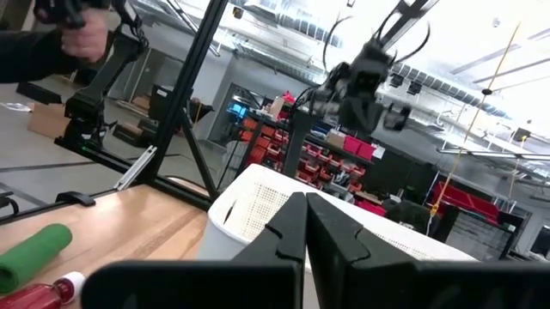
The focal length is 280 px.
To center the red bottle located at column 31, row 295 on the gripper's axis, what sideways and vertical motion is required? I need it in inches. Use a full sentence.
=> The sideways and vertical offset from the gripper's axis to the red bottle located at column 31, row 295 is 10.3 in left and 6.9 in down.
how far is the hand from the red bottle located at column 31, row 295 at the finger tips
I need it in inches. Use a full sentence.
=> The red bottle located at column 31, row 295 lies roughly 13.2 in from the fingertips.
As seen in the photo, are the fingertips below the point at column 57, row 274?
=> No.
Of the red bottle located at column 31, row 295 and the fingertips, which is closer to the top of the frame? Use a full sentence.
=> The fingertips are closer to the top edge than the red bottle located at column 31, row 295.
